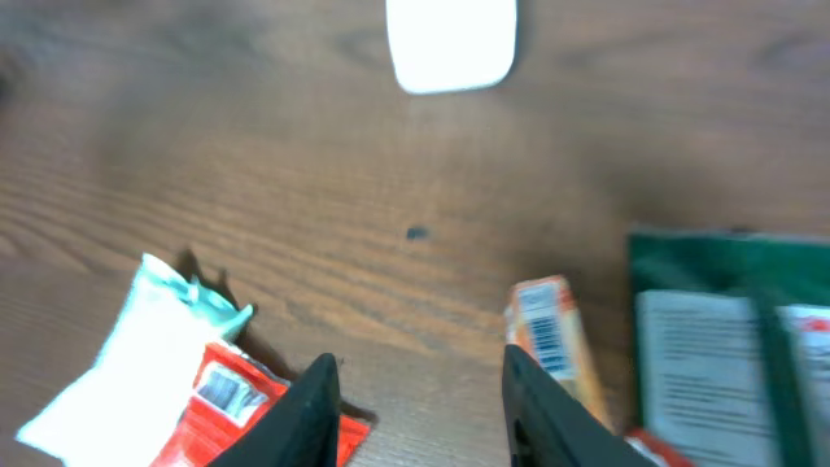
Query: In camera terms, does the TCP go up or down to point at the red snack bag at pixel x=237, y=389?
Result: down
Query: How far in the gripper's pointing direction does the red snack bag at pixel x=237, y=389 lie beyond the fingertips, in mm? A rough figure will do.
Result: 105 mm
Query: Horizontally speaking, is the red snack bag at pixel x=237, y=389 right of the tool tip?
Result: no
